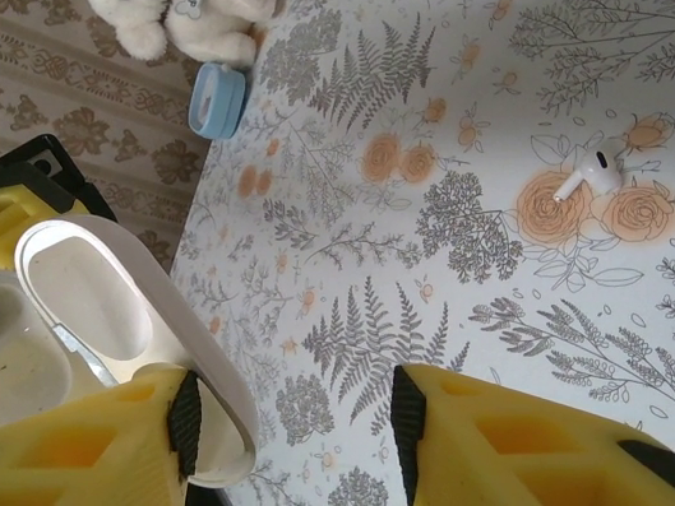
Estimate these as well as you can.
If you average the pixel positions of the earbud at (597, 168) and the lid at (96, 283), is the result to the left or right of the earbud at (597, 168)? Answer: left
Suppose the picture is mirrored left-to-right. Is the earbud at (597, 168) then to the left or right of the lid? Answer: left
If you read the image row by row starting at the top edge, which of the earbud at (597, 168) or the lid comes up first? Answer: the earbud
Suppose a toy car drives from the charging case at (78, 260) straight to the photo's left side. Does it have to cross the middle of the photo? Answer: no
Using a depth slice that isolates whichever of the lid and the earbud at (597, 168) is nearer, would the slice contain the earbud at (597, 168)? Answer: no
